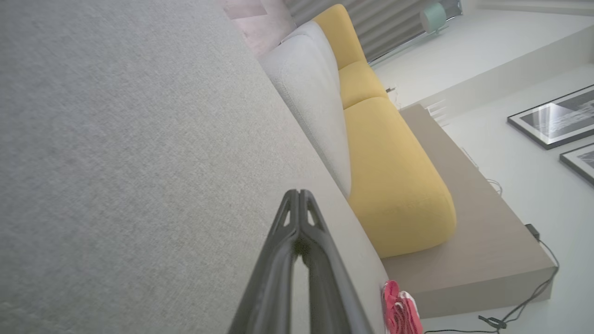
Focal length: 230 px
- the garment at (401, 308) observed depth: 50.8cm
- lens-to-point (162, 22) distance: 24.1cm
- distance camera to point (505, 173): 132.8cm
